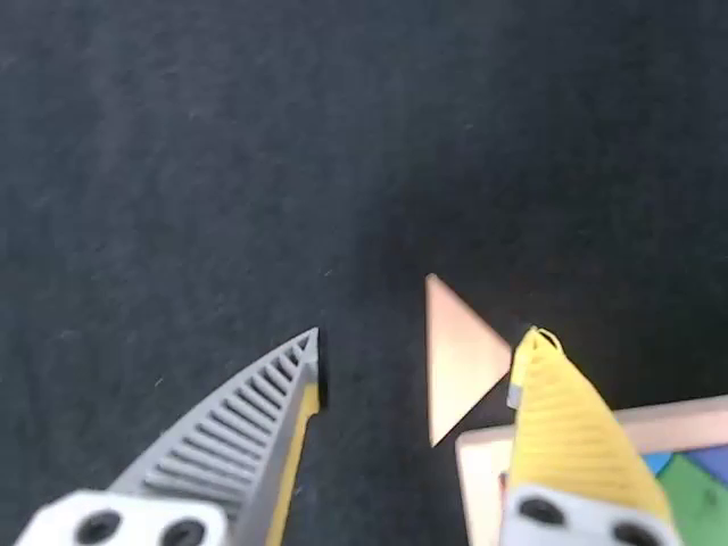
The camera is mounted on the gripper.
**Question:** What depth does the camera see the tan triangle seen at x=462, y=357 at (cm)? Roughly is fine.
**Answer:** Looks like 14 centimeters.

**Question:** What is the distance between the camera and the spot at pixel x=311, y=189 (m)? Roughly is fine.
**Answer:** I'd estimate 0.14 meters.

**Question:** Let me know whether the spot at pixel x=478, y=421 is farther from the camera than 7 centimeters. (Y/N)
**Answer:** Y

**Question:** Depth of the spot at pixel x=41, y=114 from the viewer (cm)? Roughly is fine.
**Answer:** Approximately 14 centimeters.

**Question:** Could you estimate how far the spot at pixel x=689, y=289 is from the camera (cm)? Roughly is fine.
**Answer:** Roughly 14 centimeters.

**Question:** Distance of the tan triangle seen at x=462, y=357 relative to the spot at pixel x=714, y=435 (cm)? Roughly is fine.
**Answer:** It's about 7 centimeters.

